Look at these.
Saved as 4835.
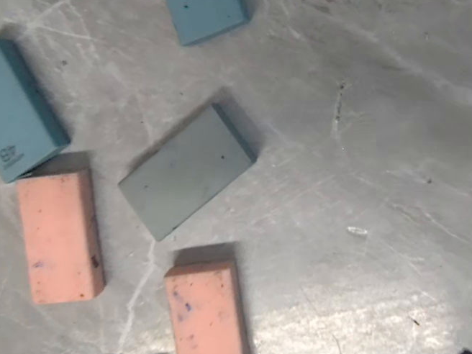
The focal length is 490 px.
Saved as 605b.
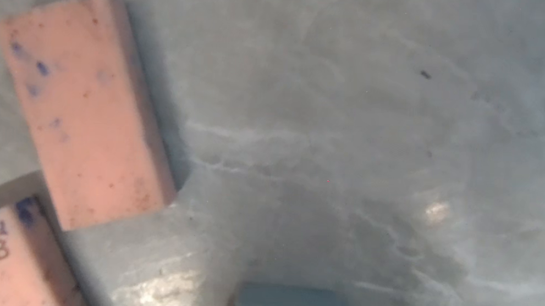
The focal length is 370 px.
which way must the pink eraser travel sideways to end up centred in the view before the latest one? right
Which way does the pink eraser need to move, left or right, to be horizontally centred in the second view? right
